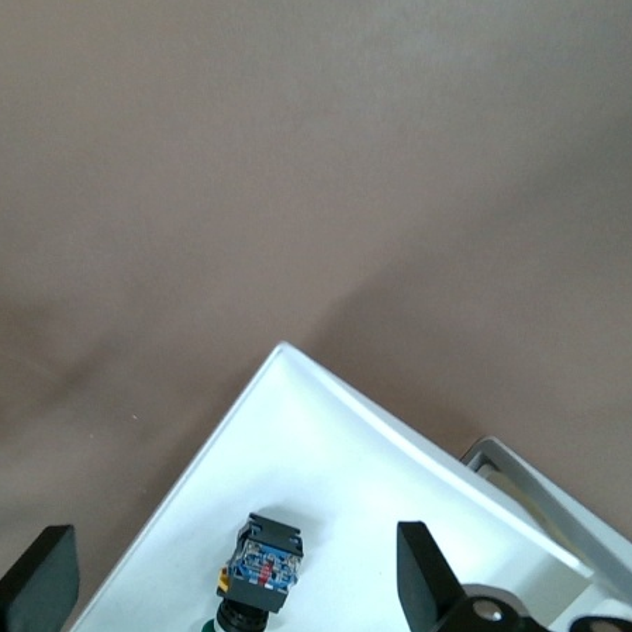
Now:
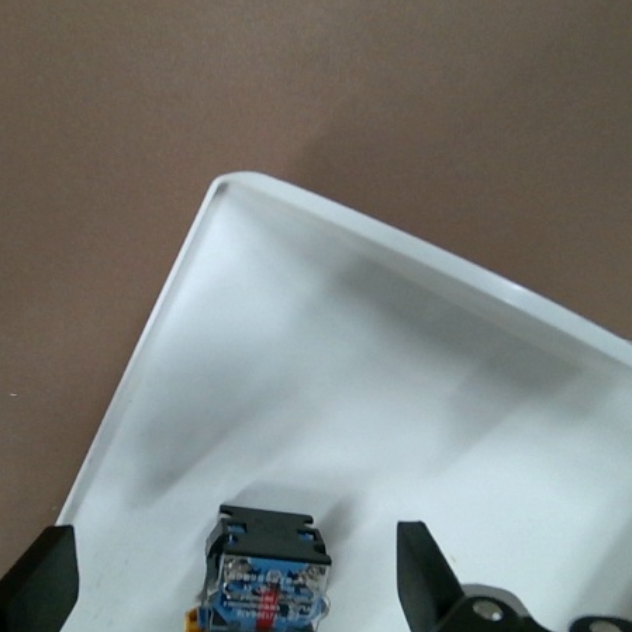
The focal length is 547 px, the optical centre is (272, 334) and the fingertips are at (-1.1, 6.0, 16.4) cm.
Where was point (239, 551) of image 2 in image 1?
[256, 539]
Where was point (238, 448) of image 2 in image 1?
[266, 486]
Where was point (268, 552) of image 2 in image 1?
[271, 543]
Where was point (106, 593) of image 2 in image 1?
[178, 548]
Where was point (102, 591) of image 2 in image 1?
[176, 547]
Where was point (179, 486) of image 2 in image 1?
[229, 499]
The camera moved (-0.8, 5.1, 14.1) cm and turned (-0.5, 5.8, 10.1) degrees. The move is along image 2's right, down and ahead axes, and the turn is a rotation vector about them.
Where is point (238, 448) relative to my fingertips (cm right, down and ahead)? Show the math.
Same point in image 1: (266, 486)
Lens distortion: small
Without the rotation = (266, 486) rotated by (0.5, -5.8, -10.1) degrees = (237, 485)
Parallax in y = 485 − 448 = 37 px
Pixels from centre = 485 − 334 = 151 px
Depth = (focal length × move down − pixels from centre × move ahead) ÷ parallax = (547 × 5.1 − 151 × 14.1) ÷ 37 = (2789.7 − 2129.1) ÷ 37 = 660.6 ÷ 37 = 17.9 cm
Right of the camera = (x − centre x) × depth ÷ focal length = (238 − 272) × 17.9 ÷ 547 = -1.1 cm
Down from the camera = (y − centre y) × depth ÷ focal length = (448 − 334) × 17.9 ÷ 547 = 3.7 cm
Offset = (right, down, depth) − fingertips = (-1.1, 3.7, 17.9) − (-1.1, 6.0, 16.4) = (0.0, -2.3, 1.5) cm
Between the fingers? no
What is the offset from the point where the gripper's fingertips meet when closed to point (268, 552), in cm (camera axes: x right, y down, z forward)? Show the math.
Same point in image 1: (271, 543)
Lens distortion: small, but the shift is too small to rely on once the turn is undone
Depth by eye ≈ 16.6 cm
Right of the camera = (x − centre x) × depth ÷ focal length = (268 − 272) × 16.6 ÷ 547 = -0.1 cm
Down from the camera = (y − centre y) × depth ÷ focal length = (552 − 334) × 16.6 ÷ 547 = 6.6 cm
Offset = (right, down, depth) − fingertips = (-0.1, 6.6, 16.6) − (-1.1, 6.0, 16.4) = (1.0, 0.6, 0.2) cm
Between the fingers? yes
